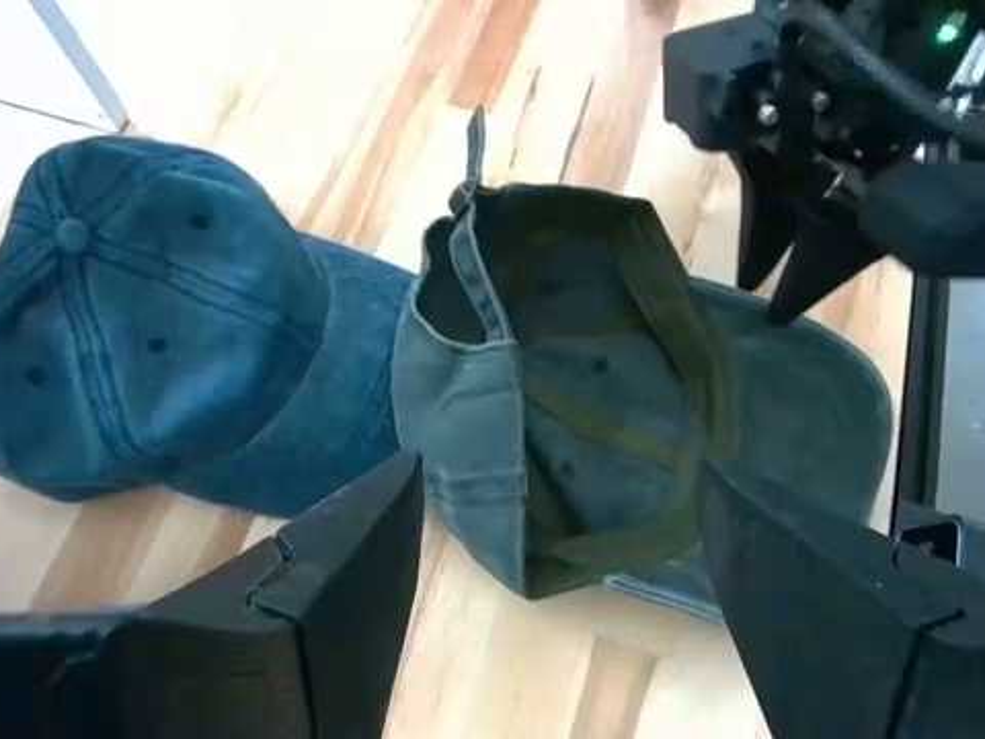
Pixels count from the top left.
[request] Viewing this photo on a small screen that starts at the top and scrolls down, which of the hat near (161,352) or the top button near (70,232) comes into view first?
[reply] the top button
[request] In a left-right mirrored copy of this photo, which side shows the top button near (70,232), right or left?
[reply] right
